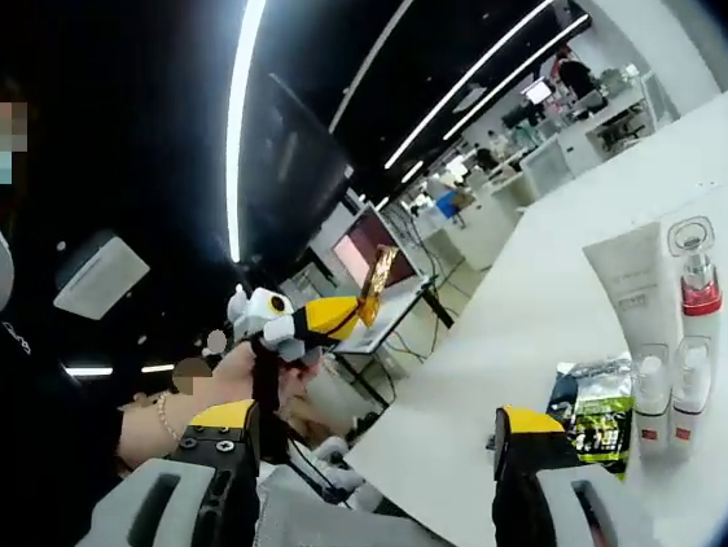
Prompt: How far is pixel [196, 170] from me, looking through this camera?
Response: 7.5 ft.

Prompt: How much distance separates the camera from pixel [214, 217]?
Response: 10.4 ft.

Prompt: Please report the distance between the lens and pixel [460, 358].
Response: 1.7 ft.

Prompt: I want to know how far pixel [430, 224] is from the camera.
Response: 10.9 ft.

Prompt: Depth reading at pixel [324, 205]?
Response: 2.3 ft.

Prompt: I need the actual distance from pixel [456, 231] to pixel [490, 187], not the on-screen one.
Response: 2.1 ft.

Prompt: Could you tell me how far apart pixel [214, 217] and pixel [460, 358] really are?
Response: 11.6 ft.

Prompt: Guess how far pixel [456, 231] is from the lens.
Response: 9.6 ft.

